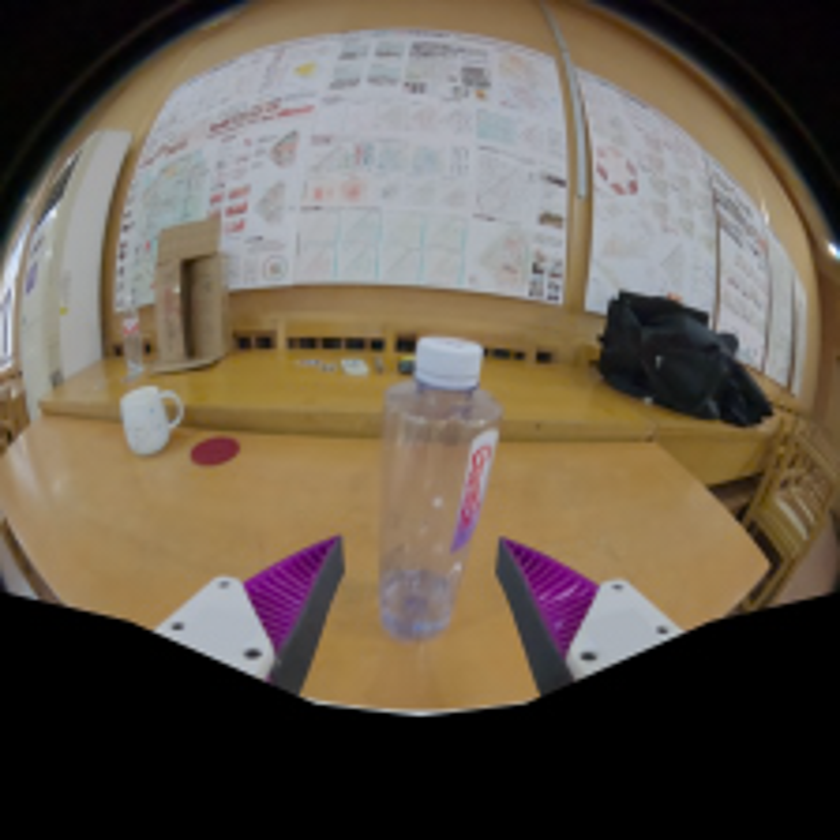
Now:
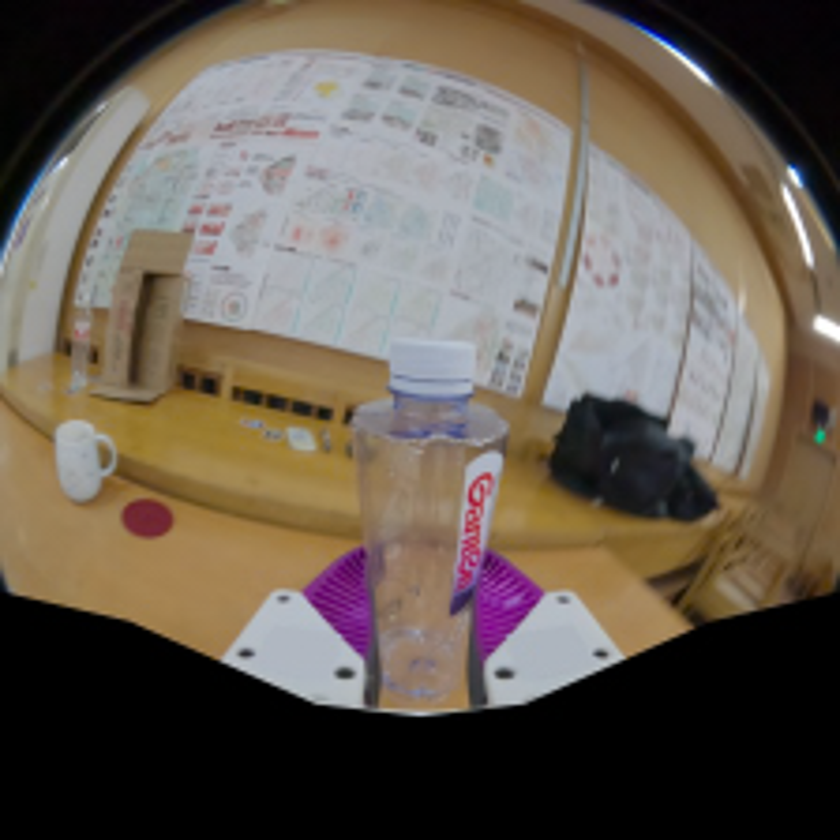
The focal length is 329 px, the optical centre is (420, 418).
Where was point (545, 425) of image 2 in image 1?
[591, 330]
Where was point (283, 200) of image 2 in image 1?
[297, 169]
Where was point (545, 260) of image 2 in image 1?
[560, 174]
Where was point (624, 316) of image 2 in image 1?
[651, 221]
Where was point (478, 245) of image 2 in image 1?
[491, 170]
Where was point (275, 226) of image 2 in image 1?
[296, 192]
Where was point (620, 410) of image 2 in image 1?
[658, 305]
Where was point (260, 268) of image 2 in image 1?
[291, 230]
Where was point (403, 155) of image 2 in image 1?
[398, 107]
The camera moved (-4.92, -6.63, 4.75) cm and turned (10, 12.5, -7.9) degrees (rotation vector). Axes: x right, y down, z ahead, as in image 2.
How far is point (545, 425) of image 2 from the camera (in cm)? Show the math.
Match in image 1: (591, 330)
Lens distortion: too large to triangulate
Estimated depth ≈ 109.3 cm
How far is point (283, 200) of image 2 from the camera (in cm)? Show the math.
Match in image 1: (297, 169)
Lens distortion: too large to triangulate
Estimated depth ≈ 70.6 cm
